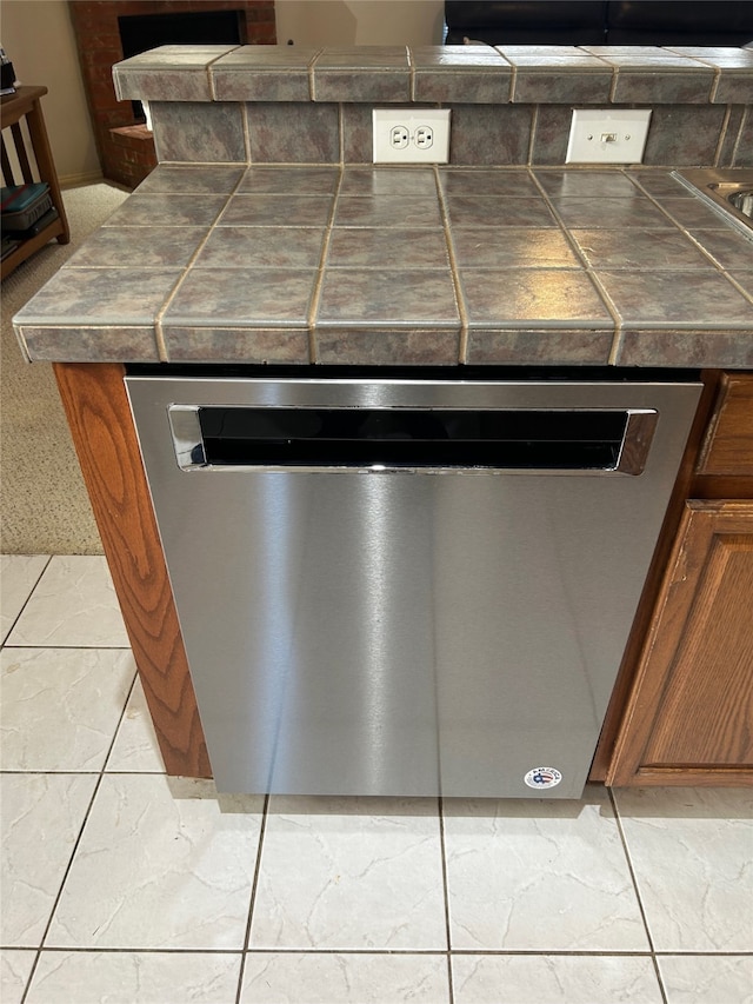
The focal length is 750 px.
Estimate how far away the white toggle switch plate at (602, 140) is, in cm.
123.5
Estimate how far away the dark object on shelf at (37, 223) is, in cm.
337.5
